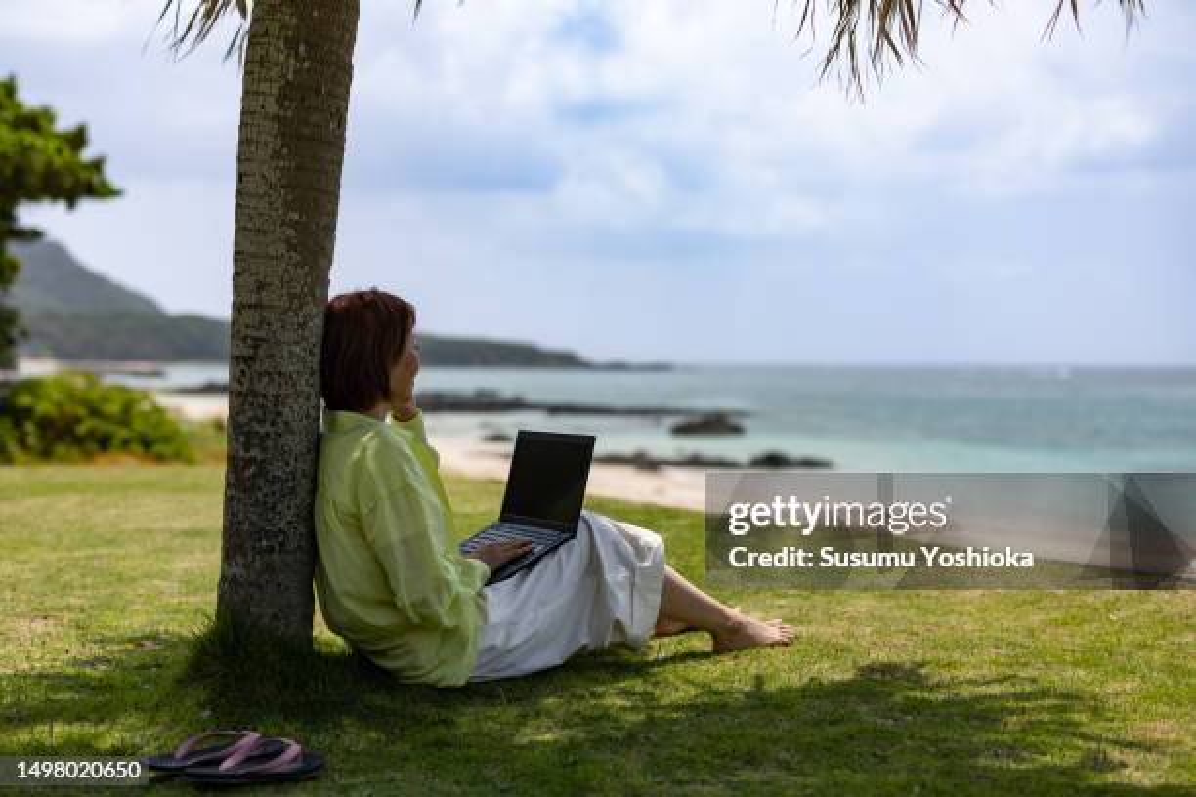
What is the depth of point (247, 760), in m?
3.900
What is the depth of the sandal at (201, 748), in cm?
400.8
